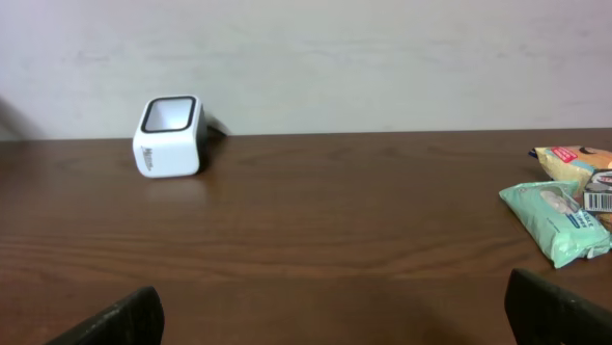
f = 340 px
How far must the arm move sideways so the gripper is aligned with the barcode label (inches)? right: 10.5 inches
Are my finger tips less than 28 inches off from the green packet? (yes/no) yes
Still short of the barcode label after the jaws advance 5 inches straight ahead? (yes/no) yes
